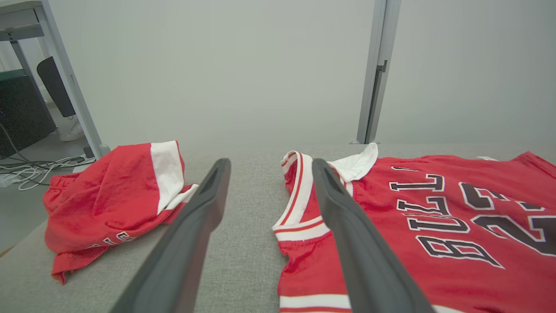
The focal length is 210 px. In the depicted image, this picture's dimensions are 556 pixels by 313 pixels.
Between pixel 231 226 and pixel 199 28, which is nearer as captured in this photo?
pixel 231 226

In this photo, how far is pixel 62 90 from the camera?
1.269 meters

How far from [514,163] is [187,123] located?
0.841 m

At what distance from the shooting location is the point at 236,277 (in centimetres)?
20.1

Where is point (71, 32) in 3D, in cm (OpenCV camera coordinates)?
(-65.0, -38.0, 63.2)

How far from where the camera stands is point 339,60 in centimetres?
63.1

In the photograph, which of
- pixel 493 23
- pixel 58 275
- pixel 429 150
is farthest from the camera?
pixel 493 23

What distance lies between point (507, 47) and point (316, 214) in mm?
802

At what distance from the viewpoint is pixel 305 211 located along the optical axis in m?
0.250

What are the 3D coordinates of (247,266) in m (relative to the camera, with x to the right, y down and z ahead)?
(-0.029, 0.114, 0.209)

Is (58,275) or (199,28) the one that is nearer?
(58,275)

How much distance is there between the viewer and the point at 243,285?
194 millimetres

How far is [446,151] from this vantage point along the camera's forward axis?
0.396m

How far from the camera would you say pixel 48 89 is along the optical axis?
1.267 meters

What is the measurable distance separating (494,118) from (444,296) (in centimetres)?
80.4

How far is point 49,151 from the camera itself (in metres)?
1.297

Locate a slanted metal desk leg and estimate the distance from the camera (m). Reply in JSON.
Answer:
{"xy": [65, 74], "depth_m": 0.713}

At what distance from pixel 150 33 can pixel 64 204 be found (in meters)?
0.598
